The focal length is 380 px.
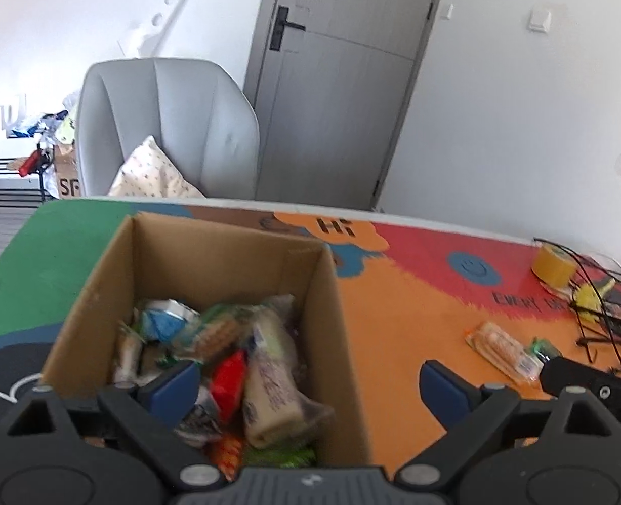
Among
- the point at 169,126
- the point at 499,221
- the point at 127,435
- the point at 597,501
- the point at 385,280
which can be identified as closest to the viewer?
the point at 597,501

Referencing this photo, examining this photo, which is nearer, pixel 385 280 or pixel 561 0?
pixel 385 280

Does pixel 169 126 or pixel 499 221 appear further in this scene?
pixel 499 221

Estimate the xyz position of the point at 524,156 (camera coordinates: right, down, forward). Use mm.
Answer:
(725, -338, 1109)

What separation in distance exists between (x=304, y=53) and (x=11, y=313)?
5.826 ft

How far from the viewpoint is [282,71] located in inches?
67.57

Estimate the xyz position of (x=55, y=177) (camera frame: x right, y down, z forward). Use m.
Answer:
(-1.296, -0.405, 1.576)

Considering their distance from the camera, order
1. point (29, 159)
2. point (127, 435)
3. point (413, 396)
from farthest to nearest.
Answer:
point (29, 159), point (413, 396), point (127, 435)

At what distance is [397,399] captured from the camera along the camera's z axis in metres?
0.301

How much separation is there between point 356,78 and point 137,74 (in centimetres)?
134.1

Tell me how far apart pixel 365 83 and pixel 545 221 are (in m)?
1.220

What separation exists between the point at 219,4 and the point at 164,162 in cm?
118.2

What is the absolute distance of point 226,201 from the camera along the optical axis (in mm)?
540

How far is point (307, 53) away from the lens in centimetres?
169.0

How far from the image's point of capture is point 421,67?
5.847 feet

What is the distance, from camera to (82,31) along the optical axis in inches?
53.04

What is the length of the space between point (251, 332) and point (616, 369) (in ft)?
1.660

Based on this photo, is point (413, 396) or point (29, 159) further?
point (29, 159)

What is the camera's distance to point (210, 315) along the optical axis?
0.260 m

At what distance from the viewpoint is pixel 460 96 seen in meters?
1.463

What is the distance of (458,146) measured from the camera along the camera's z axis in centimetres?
148.5

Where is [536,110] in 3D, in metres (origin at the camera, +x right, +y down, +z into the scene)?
(0.757, -0.489, 1.039)

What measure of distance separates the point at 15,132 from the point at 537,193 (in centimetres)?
217.5
